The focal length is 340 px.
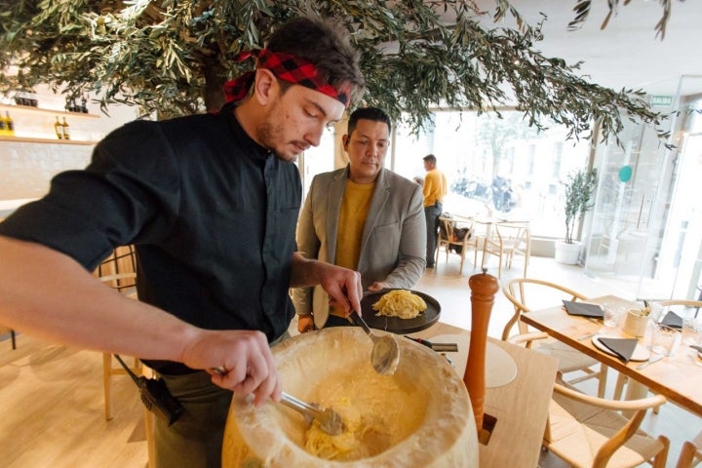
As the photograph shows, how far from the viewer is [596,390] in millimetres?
2676

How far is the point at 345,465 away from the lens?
0.55m

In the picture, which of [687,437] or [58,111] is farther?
[58,111]

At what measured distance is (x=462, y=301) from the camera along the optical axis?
14.5 feet

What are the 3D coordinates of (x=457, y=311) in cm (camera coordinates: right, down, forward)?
(128, 93, 412)

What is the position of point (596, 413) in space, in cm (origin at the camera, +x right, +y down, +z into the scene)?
(130, 96, 182)

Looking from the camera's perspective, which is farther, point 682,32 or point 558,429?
point 682,32

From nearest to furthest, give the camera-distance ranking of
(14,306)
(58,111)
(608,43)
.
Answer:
(14,306) → (608,43) → (58,111)

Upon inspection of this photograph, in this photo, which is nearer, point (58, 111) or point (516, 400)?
point (516, 400)

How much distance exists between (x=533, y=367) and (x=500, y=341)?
0.18m

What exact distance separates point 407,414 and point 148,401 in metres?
0.68

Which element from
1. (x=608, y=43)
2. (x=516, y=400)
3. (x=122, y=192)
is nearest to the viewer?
(x=122, y=192)

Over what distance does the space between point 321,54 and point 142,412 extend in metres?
2.59

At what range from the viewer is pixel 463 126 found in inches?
286

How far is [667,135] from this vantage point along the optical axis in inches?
63.4

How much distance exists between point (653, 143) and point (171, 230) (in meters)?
6.07

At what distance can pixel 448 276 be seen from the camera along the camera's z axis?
5.44 m

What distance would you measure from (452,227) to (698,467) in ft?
12.6

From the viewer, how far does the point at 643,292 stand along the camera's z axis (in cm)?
484

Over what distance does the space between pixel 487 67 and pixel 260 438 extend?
63.4 inches

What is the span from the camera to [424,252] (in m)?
1.97

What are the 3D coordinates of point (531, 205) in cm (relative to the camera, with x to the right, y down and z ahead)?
(376, -60, 711)

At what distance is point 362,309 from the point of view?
146 cm
